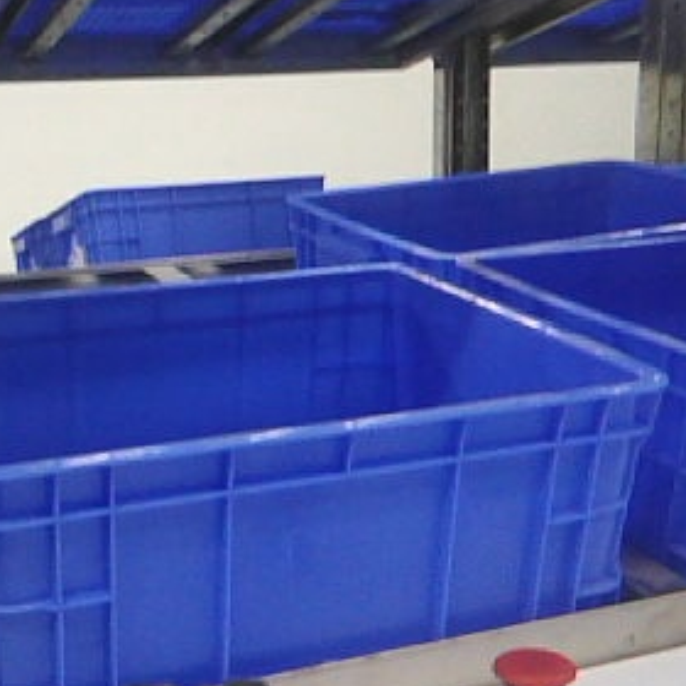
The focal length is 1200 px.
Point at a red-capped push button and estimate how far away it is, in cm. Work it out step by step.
Position in the image: (535, 672)
Endpoints: (496, 672), (576, 672)
Apparent size = 576 − 496 = 80 px
Physical size ≈ 3.8 cm
Distance = focal length × physical size / apparent size = 1200 × 3.8 / 80 = 57.0 cm
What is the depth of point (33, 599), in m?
0.606
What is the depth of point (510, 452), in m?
0.676
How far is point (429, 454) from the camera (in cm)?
65.8
